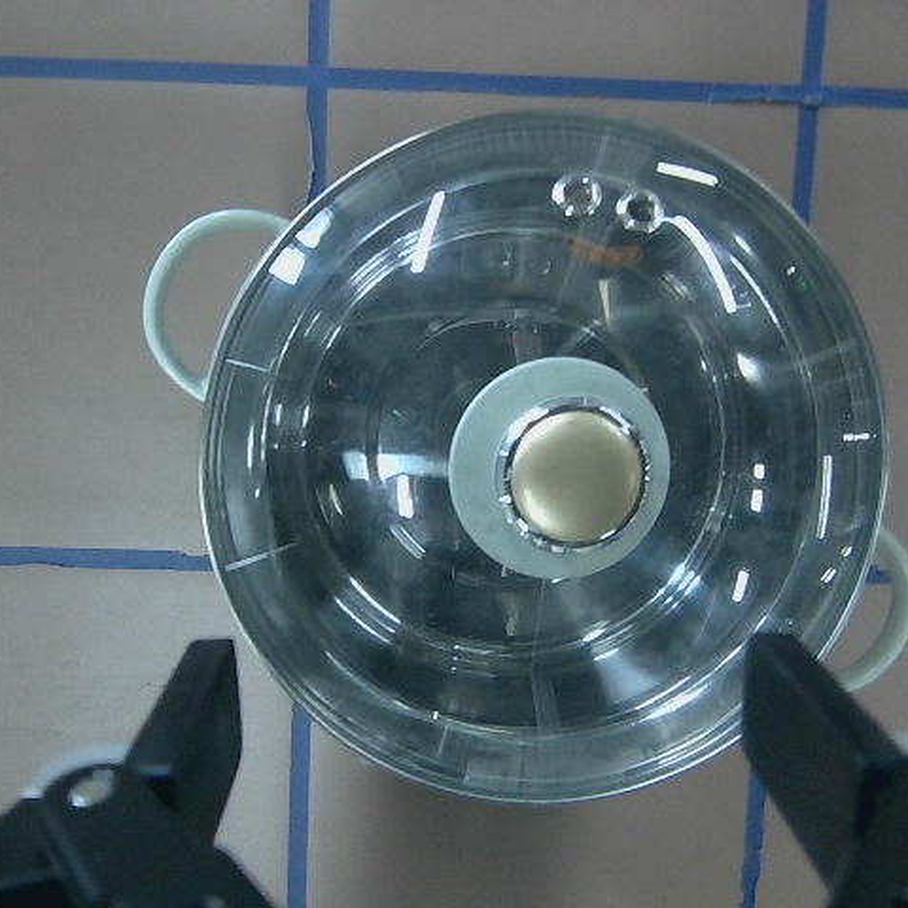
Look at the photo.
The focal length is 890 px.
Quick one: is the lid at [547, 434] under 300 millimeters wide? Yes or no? yes
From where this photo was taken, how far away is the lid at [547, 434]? 25.0 centimeters
